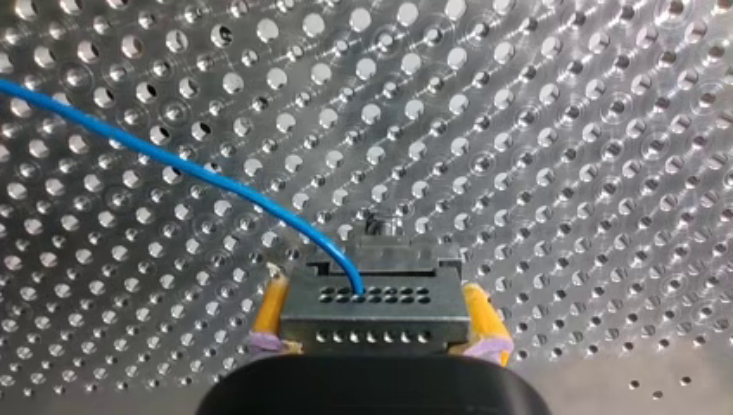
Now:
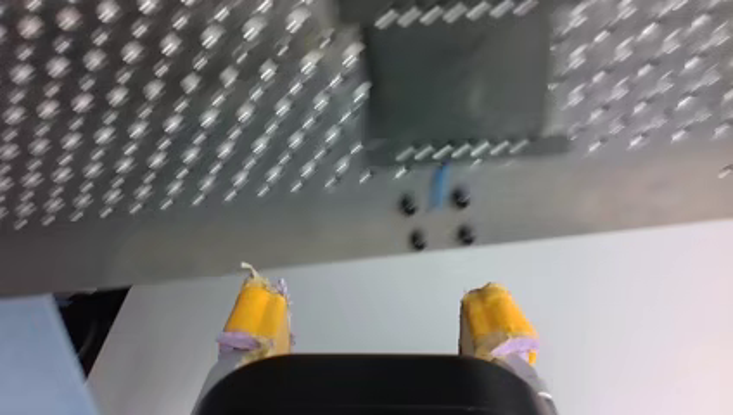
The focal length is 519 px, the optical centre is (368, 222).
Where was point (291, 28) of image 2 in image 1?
[261, 247]
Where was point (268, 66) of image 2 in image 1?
[238, 274]
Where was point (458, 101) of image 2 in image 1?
hidden
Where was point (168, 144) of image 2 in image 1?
[135, 332]
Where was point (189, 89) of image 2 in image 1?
[164, 287]
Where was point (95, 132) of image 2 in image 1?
[69, 318]
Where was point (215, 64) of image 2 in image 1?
[191, 270]
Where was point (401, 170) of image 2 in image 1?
hidden
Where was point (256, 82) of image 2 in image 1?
[226, 286]
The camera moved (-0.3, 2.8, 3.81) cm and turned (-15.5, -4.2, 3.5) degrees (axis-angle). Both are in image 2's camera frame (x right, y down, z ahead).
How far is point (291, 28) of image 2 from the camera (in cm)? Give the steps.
Match in image 1: (261, 247)
Lens distortion: small
Corrected for the turn = (261, 247) rotated by (15.5, 4.2, -3.5) degrees = (296, 111)
Disparity in y = 111 − 28 = 83 px
Pixels from centre = 111 − 222 = -111 px
Depth = (focal length × move down − pixels from centre × move ahead) ÷ disparity = (519 × 2.8 − (-111) × 3.81) ÷ 83 = (1453.2 − (-422.91)) ÷ 83 = 1876.11 ÷ 83 = 22.6 cm
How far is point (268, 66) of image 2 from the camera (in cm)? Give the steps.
Match in image 1: (238, 274)
Lens distortion: small
Corrected for the turn = (238, 274) rotated by (15.5, 4.2, -3.5) degrees = (276, 140)
Disparity in y = 140 − 66 = 74 px
Pixels from centre = 140 − 222 = -82 px
Depth = (focal length × move down − pixels from centre × move ahead) ÷ disparity = (519 × 2.8 − (-82) × 3.81) ÷ 74 = (1453.2 − (-312.42)) ÷ 74 = 1765.62 ÷ 74 = 23.9 cm
